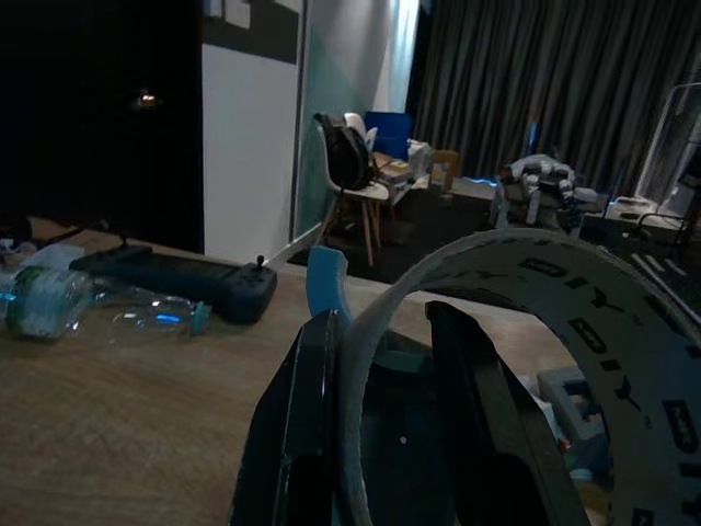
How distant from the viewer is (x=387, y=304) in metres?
0.081

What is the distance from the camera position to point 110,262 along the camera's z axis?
438 millimetres

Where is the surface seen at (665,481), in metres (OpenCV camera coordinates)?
(0.061, 0.043, 0.087)

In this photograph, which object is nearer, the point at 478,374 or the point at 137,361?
the point at 478,374

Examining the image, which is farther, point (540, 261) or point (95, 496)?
point (95, 496)

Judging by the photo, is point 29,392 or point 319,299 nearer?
point 319,299

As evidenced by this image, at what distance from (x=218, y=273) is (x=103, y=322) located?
0.360 ft

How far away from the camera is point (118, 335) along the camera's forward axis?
0.378 metres

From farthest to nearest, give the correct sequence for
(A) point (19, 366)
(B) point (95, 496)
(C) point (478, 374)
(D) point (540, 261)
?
(A) point (19, 366)
(B) point (95, 496)
(D) point (540, 261)
(C) point (478, 374)

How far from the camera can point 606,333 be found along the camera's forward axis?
9.8 cm

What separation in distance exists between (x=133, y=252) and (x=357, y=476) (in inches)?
18.62

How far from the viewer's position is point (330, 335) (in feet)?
0.271

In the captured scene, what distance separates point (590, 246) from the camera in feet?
0.289

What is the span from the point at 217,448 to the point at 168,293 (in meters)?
0.192

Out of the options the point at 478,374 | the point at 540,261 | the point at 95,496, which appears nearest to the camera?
the point at 478,374

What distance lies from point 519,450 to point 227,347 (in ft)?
1.156

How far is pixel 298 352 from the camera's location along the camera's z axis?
3.05 inches

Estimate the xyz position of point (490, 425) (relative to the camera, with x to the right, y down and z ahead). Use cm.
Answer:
(2.0, 2.4, 6.3)

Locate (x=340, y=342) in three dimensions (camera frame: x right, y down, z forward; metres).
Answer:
(-0.002, 0.016, 0.086)

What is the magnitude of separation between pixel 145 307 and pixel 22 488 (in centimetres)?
18.2

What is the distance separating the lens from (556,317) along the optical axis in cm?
10.7

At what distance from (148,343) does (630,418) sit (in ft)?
1.198

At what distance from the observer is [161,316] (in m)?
0.401
